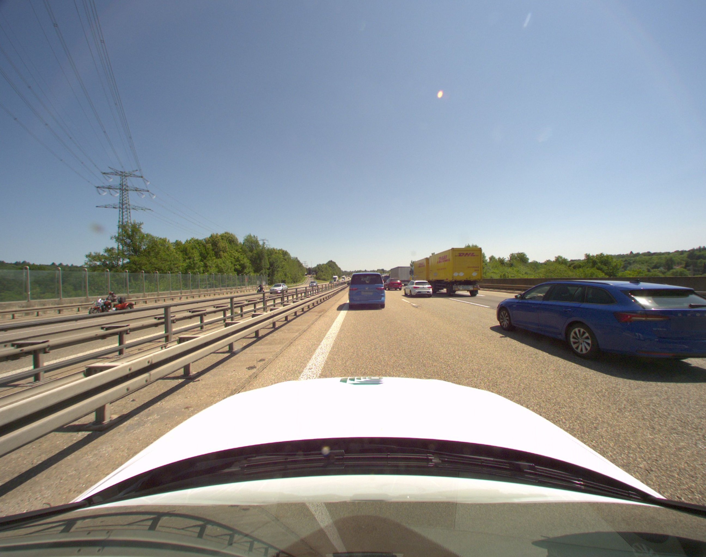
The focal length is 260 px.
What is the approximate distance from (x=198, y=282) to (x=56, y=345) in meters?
40.0

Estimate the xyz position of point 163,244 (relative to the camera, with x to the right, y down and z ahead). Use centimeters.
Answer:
(-4201, -701, 5710)

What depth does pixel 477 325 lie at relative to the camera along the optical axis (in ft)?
27.3

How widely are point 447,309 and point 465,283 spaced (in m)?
12.3

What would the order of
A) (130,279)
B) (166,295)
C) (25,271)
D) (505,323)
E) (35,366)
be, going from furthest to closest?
(166,295) → (130,279) → (25,271) → (505,323) → (35,366)

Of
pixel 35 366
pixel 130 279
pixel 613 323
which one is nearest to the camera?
pixel 613 323

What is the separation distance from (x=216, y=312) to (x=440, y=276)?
808 inches

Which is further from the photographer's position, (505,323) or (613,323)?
(505,323)

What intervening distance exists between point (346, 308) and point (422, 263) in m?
21.6

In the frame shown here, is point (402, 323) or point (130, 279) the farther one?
point (130, 279)

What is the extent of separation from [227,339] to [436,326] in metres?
5.95

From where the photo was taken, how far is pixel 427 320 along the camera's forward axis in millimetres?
9226

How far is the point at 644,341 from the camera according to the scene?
12.9 ft

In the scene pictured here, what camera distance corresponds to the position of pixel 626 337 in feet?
13.7

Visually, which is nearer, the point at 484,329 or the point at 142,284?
the point at 484,329

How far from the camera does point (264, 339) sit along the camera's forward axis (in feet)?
20.8

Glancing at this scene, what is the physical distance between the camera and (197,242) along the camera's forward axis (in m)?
77.7

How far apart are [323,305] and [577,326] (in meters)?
11.7

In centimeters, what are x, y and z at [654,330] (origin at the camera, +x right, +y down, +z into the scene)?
(437, 78, 389)

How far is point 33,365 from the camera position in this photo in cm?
544

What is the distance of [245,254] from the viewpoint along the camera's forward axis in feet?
217

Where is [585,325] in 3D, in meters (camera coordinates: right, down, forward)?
(4.22, 0.89, 4.91)

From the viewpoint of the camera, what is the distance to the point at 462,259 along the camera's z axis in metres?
21.8
